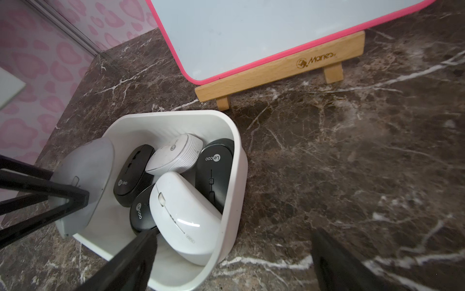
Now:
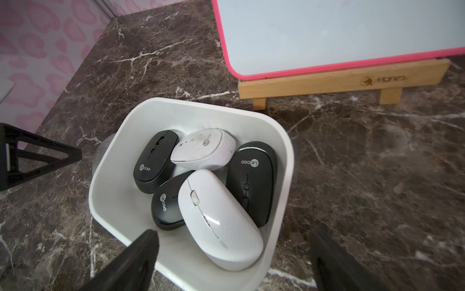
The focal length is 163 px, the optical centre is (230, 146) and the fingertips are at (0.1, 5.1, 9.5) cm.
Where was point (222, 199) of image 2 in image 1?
[185, 195]
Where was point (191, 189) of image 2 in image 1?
[158, 192]
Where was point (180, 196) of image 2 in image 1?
[150, 201]
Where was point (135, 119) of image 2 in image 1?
[111, 139]
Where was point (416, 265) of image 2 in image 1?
[374, 226]
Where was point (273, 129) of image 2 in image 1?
[224, 122]
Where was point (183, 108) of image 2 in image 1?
[151, 120]
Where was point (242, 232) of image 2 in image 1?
[205, 223]
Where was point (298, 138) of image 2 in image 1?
[259, 129]
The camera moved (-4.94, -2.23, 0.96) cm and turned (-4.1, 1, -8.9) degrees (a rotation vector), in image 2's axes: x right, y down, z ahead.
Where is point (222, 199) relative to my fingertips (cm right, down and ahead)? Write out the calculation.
Match in image 1: (185, 195)
Lens distortion: small
Without the rotation = (185, 195) rotated by (4.1, -1, 8.9) degrees = (177, 175)
Disparity in x = 177 - 222 = -45 px
Pixels from centre = 177 - 230 = -53 px
Depth = (focal length × move right - pixels from centre × move ahead) / disparity = (163 × (-4.94) - (-53) × 0.96) / (-45) = (-805.22 - (-50.88)) / (-45) = -754.34 / (-45) = 16.8 cm
Right of the camera ≈ -0.9 cm
Down from the camera ≈ 5.1 cm
From the fingertips = (right, down, depth) - fingertips = (-0.9, 5.1, 16.8) - (0.1, 5.1, 9.5) = (-1.0, 0.0, 7.3) cm
If I closed now, would that point be between the fingertips? no
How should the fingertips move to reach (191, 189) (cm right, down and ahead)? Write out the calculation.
Match in image 1: (158, 192)
Lens distortion: small
Without the rotation = (158, 192) rotated by (4.1, -1, 8.9) degrees = (150, 168)
Disparity in x = 150 - 191 = -41 px
Pixels from centre = 150 - 230 = -80 px
Depth = (focal length × move right - pixels from centre × move ahead) / disparity = (163 × (-4.94) - (-80) × 0.96) / (-41) = (-805.22 - (-76.8)) / (-41) = -728.42 / (-41) = 17.8 cm
Right of the camera ≈ -4.3 cm
Down from the camera ≈ 4.4 cm
From the fingertips = (right, down, depth) - fingertips = (-4.3, 4.4, 17.8) - (0.1, 5.1, 9.5) = (-4.4, -0.7, 8.3) cm
If I closed now, would that point be between the fingertips? no
